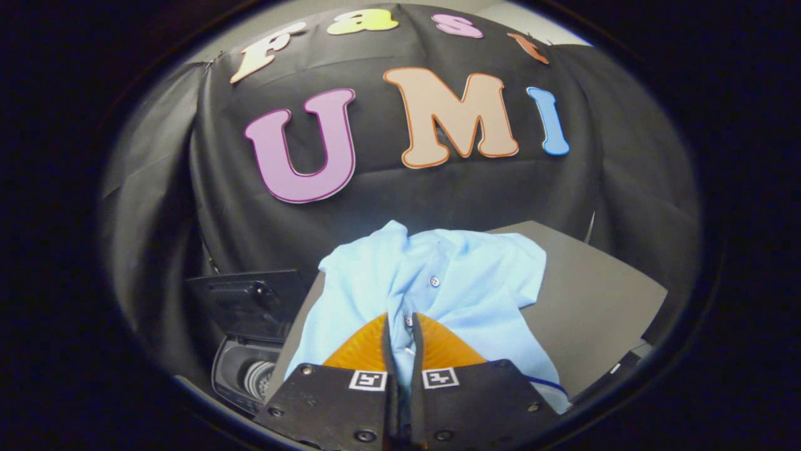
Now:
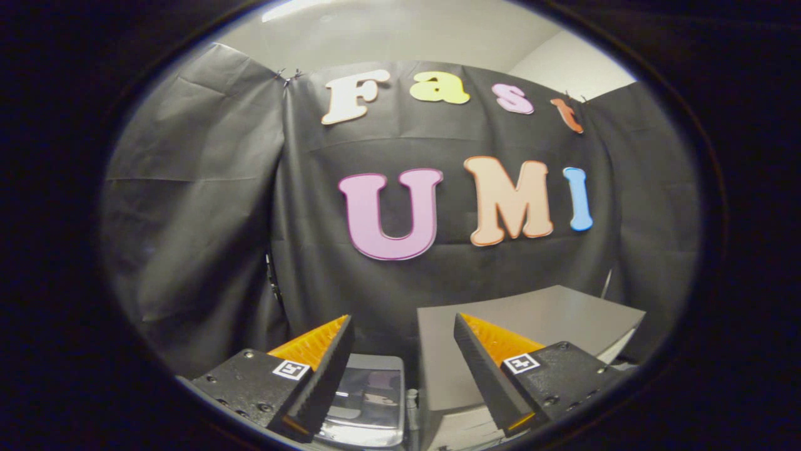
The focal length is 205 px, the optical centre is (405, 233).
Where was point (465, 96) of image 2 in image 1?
[394, 23]
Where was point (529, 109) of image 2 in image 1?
[478, 34]
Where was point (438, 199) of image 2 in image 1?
[353, 119]
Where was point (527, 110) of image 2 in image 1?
[475, 35]
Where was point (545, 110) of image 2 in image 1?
[499, 37]
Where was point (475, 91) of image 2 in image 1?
[408, 19]
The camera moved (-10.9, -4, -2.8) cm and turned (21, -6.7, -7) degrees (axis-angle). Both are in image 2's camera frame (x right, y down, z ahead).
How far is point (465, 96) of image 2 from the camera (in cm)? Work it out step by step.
Match in image 1: (394, 23)
Lens distortion: too large to triangulate
Estimated depth ~ 52.7 cm
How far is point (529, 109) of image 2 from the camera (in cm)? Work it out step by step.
Match in image 1: (478, 34)
Lens distortion: too large to triangulate
Estimated depth ~ 52.7 cm
